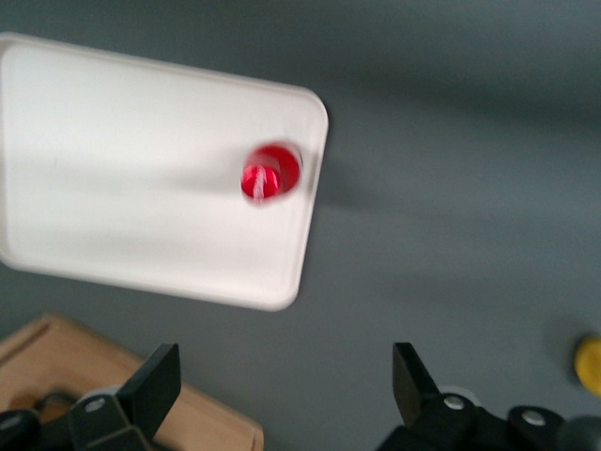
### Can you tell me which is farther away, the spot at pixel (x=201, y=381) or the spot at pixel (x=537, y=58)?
The spot at pixel (x=201, y=381).

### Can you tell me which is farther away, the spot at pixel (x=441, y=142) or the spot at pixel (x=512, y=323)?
The spot at pixel (x=512, y=323).

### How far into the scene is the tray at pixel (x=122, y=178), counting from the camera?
0.432 m.

